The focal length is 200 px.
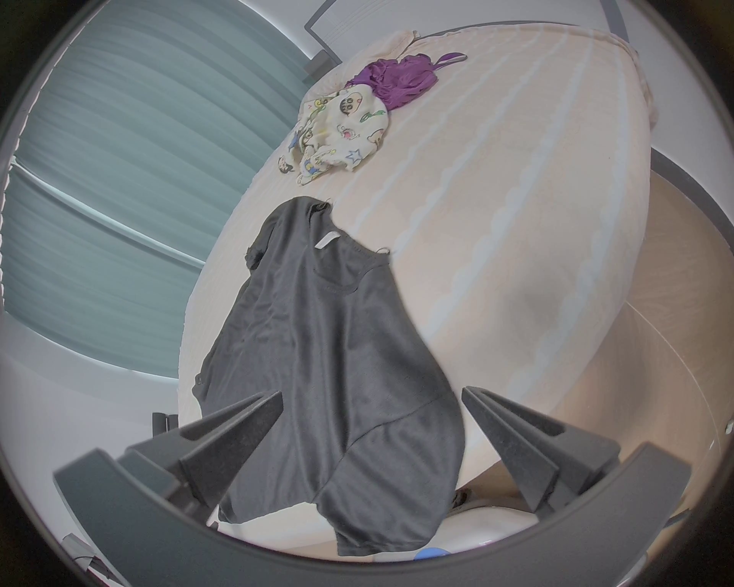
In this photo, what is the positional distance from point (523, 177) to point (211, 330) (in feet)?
2.457

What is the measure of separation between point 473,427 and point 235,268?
2.089 ft

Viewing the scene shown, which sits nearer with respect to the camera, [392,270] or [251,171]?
[392,270]

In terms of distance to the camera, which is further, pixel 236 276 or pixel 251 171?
pixel 251 171

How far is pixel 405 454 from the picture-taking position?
11.7 centimetres

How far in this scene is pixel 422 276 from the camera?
6.53 inches

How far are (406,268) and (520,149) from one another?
17.5 cm

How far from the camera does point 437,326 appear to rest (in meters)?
0.145

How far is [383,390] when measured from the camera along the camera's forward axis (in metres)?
0.145

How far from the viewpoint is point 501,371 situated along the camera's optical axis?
109 millimetres

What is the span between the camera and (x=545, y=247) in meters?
0.111

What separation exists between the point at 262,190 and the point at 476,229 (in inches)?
31.99

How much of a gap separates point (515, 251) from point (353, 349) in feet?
0.519

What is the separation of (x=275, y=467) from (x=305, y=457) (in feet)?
0.250

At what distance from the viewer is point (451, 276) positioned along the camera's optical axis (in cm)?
15.0

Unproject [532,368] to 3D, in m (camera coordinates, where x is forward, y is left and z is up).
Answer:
(0.098, -0.106, -0.047)

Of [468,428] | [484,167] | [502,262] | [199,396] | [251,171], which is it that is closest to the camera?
[468,428]

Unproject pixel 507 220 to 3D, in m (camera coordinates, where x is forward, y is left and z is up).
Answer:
(0.134, -0.114, 0.059)

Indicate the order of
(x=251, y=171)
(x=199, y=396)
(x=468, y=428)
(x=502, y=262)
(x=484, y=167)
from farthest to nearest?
(x=251, y=171), (x=199, y=396), (x=484, y=167), (x=502, y=262), (x=468, y=428)

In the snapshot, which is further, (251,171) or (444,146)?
(251,171)

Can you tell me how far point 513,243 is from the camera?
0.127 meters

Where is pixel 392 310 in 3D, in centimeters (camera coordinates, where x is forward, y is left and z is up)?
(16.4, -2.2, -1.4)

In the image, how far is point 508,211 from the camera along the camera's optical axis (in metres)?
0.135
